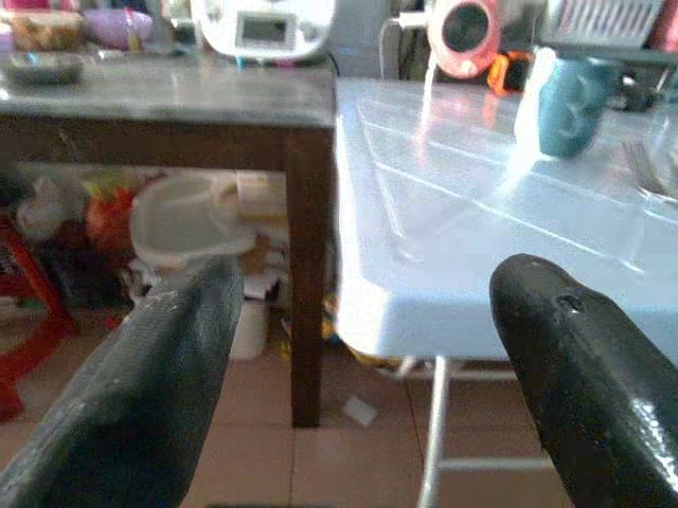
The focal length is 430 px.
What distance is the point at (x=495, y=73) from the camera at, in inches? ~31.5 in
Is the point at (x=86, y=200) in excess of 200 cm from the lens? Nope
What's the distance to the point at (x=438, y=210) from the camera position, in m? ~0.308 m
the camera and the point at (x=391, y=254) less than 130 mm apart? Nope
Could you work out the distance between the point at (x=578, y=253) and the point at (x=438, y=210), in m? ~0.095 m
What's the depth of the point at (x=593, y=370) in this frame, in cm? ~6.2 cm
